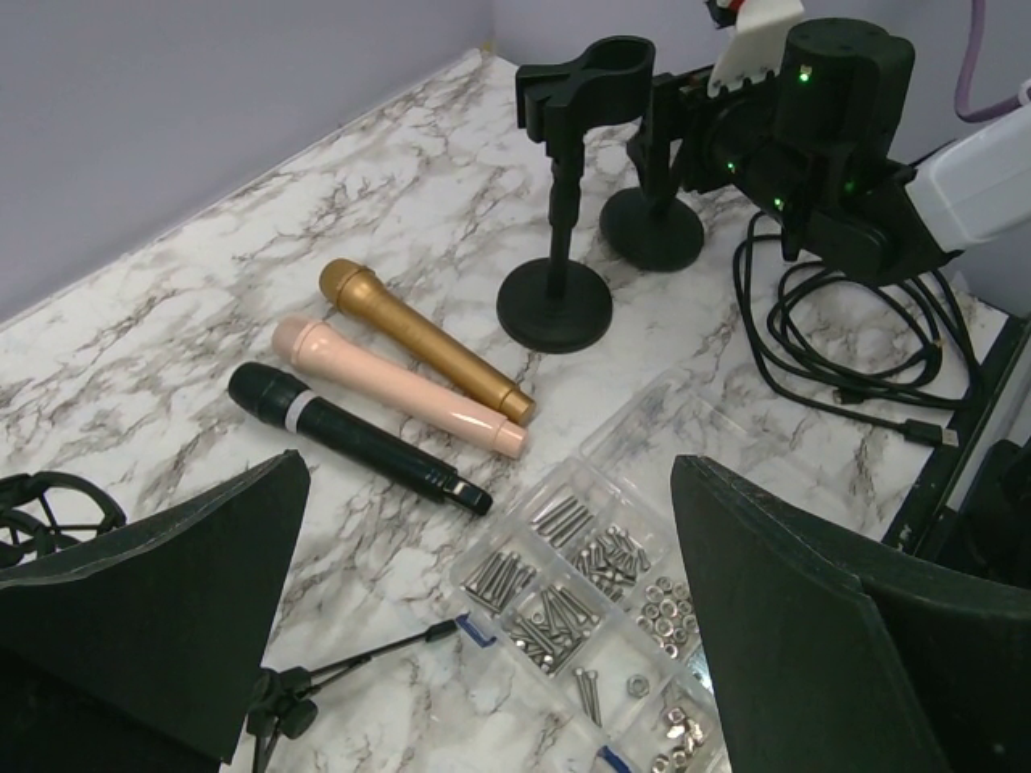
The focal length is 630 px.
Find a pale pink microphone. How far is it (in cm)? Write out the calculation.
Pixel: (306, 342)
Edges: (276, 328), (521, 451)
Apparent size = sqrt((521 - 276)^2 + (451 - 328)^2) = 274 px
Real size: about 23.3 cm
Depth = focal length * real size / apparent size = 630 * 23.3 / 274 = 53.6 cm
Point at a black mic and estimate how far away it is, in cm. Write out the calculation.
Pixel: (274, 395)
Edges: (231, 377), (490, 496)
Apparent size = sqrt((490 - 231)^2 + (496 - 377)^2) = 285 px
Real size: about 23.3 cm
Depth = focal length * real size / apparent size = 630 * 23.3 / 285 = 51.5 cm
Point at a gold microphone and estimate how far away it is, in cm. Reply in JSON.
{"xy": [351, 289], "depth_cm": 56.3}
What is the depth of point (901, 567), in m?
0.082
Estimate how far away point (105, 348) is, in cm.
57.1
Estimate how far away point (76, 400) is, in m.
0.540
